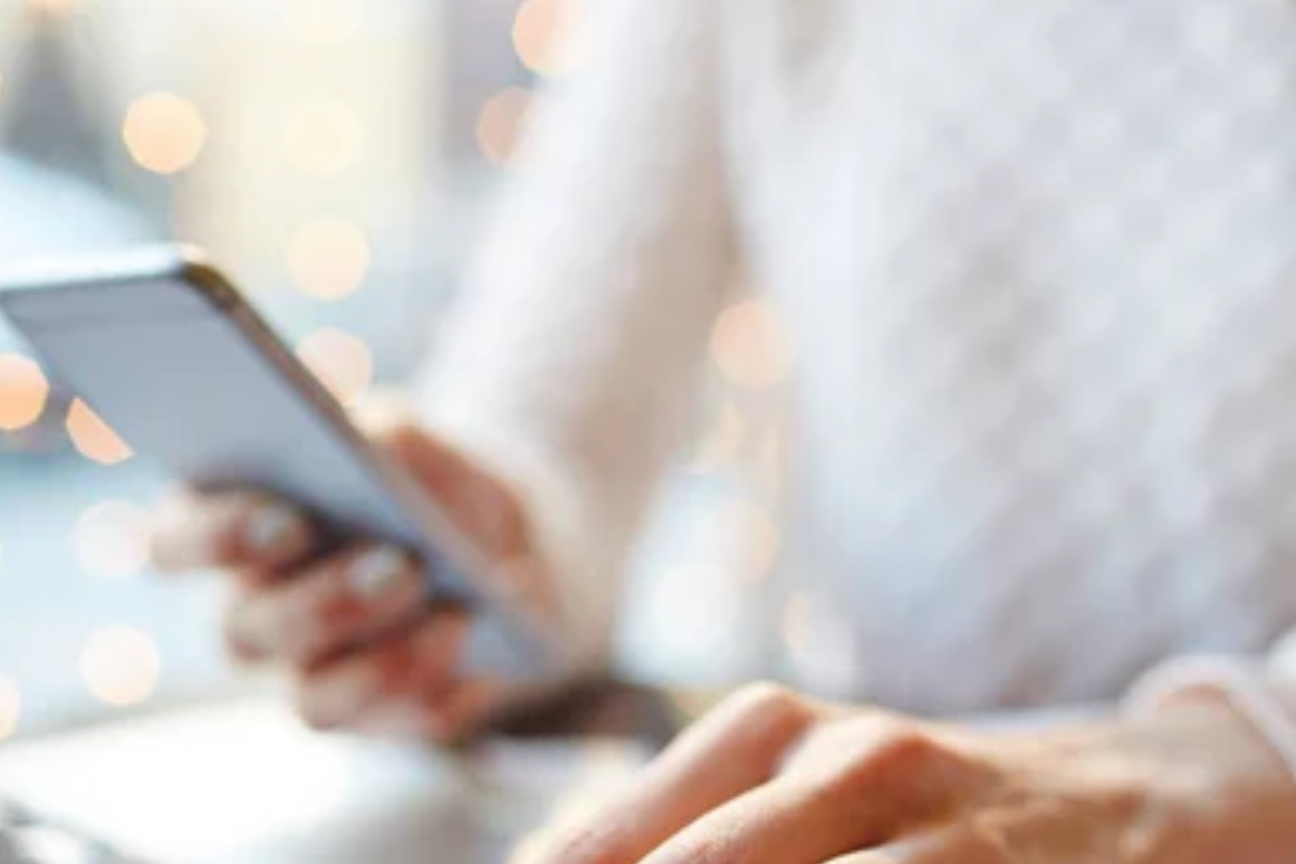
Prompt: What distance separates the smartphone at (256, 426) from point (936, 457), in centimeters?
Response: 23.7

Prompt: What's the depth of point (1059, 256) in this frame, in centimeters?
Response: 69.5

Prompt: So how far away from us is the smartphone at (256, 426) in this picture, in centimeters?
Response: 52.1

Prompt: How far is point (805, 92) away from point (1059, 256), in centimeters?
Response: 10.3

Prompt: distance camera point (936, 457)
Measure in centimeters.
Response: 70.4

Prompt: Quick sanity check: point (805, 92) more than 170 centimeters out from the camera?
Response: Nope.

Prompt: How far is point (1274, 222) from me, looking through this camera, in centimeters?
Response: 64.7

